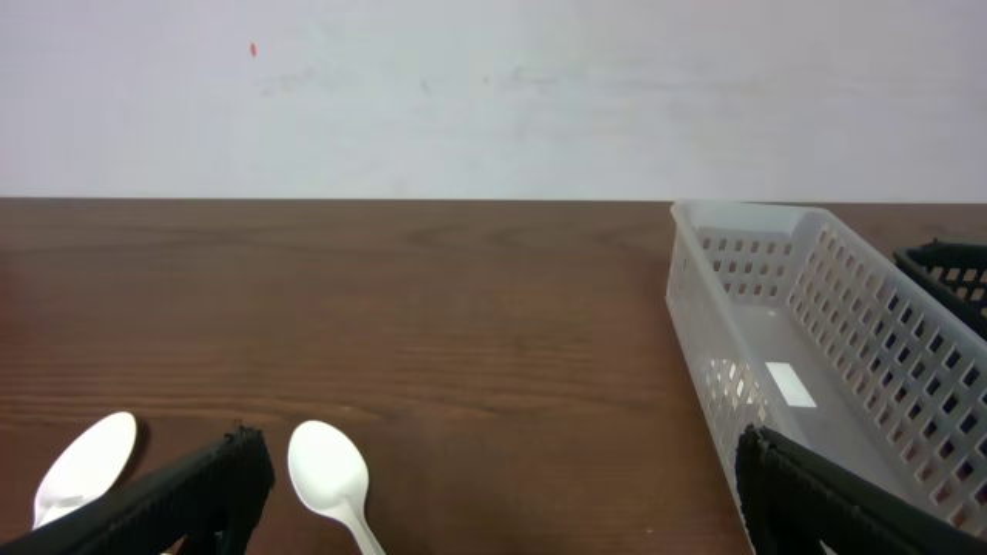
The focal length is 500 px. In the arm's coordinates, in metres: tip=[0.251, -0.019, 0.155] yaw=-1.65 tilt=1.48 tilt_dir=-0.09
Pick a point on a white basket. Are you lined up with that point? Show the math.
White basket: at (818, 309)
Where the gripper would land, going straight down: below the image
Offset right in the image: about 0.258 m
Offset up in the image: about 0.256 m
Image right, in the arm's axes = (cos(yaw), sin(yaw)) = (cos(-1.65), sin(-1.65)) = (-0.079, -0.997)
Image up, in the arm's axes = (-sin(yaw), cos(yaw)) = (0.997, -0.079)
Move = offset right * image right + offset up * image up = 0.258 * (-0.079, -0.997) + 0.256 * (0.997, -0.079) = (0.235, -0.277) m
Goal = tip + move = (0.251, -0.019) + (0.235, -0.277) = (0.486, -0.296) m
Length of the move = sqrt(0.235^2 + (-0.277)^2) = 0.363 m
Lined up (within 0.02 m)? 0.363 >= 0.02, so no
